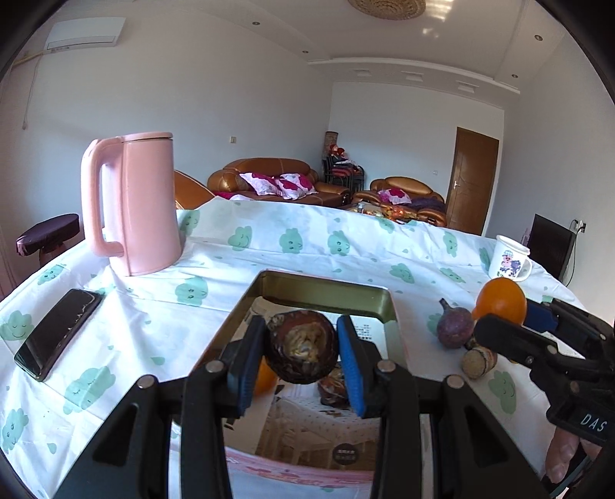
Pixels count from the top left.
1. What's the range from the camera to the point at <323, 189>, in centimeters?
353.0cm.
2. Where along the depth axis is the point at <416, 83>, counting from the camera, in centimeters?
299.9cm.
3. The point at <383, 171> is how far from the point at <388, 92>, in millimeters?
1700mm.
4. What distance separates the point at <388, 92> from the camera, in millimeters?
3479mm.
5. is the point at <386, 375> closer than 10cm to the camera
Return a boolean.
True
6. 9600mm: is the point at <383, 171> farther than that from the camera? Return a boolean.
False
